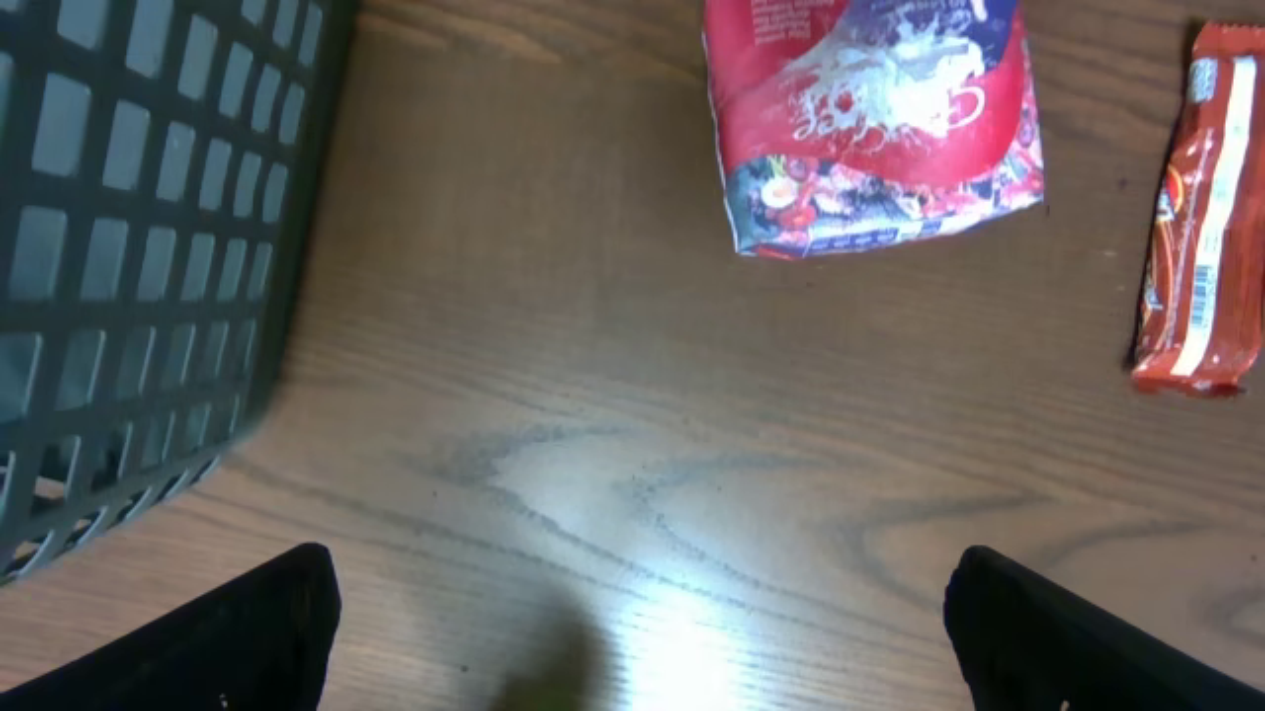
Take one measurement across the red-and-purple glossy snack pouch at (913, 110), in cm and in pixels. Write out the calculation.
Actual size ≈ 13.4 cm
Edge pixels: (718, 133), (1034, 97)
Size in pixels = √((1034 - 718)² + (133 - 97)²) = 318 px
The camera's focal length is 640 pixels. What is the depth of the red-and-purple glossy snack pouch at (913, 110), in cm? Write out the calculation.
Distance = focal length · actual size / size in pixels = 640 · 13.4 / 318 = 27.0 cm
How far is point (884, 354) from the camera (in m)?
0.33
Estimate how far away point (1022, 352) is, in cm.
32.6
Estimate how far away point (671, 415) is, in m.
0.34
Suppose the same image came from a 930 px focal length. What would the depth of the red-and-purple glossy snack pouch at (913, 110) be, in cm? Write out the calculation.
Distance = focal length · actual size / size in pixels = 930 · 13.4 / 318 = 39.2 cm
